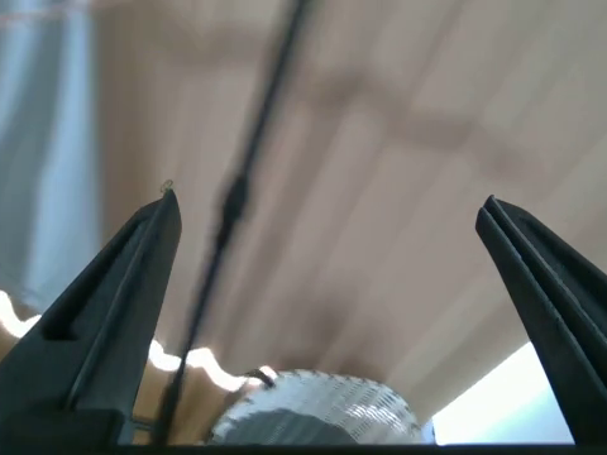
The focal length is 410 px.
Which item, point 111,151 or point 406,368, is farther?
point 406,368

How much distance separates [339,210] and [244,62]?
0.295m

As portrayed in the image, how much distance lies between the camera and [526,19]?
1.681 feet

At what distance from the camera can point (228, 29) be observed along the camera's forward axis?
530 millimetres

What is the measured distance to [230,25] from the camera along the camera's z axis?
52.6 cm

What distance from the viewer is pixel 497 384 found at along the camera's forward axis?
945 millimetres

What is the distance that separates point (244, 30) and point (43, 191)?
39.2 centimetres

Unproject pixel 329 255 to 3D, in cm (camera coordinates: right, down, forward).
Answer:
(5.0, 5.6, 80.1)

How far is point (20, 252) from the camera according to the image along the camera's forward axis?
2.165 feet

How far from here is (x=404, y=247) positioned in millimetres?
777

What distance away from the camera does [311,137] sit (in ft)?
2.082

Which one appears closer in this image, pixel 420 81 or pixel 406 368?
pixel 420 81

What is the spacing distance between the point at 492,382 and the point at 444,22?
812 millimetres

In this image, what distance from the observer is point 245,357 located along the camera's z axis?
1.047 meters

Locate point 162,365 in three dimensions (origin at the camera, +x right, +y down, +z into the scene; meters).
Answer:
(-0.352, 0.347, 1.016)

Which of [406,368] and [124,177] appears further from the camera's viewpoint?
[406,368]

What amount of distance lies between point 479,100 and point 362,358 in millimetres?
676

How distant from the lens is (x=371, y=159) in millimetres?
659

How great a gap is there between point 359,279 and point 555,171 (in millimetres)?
398

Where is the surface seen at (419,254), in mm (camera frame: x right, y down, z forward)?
(222, 53, 785)

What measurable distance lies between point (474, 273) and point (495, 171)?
0.756ft
